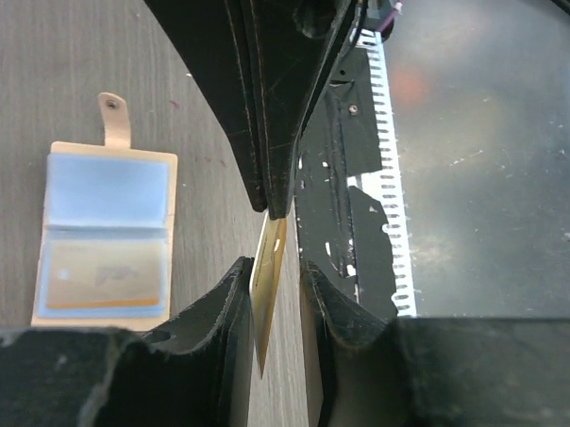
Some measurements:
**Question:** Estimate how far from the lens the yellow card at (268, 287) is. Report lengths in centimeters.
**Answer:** roughly 13.3 centimeters

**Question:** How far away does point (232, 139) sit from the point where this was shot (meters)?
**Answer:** roughly 0.107 meters

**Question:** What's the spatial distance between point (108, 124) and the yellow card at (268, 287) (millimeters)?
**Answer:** roughly 271 millimeters

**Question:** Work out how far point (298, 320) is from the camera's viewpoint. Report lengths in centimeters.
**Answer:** roughly 35.7 centimeters

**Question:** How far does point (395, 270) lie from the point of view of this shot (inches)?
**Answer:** roughly 15.5 inches

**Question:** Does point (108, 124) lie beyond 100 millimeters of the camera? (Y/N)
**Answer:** Y

